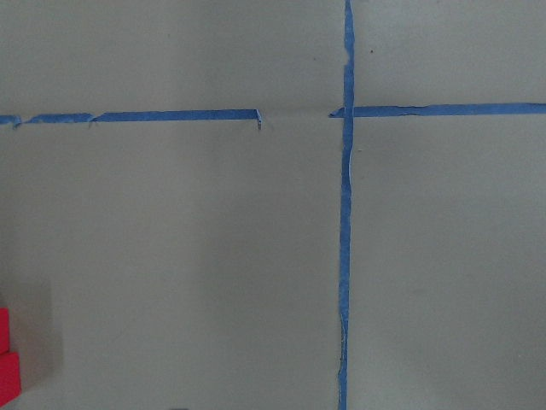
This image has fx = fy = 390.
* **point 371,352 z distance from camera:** 38.2 centimetres
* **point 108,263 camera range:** 42.4 centimetres
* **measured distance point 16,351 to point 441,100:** 52.3 centimetres
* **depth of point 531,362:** 36.0 centimetres
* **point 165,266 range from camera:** 41.4 centimetres
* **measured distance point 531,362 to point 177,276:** 34.7 centimetres
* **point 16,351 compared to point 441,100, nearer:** point 441,100
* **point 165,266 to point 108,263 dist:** 6.4 centimetres
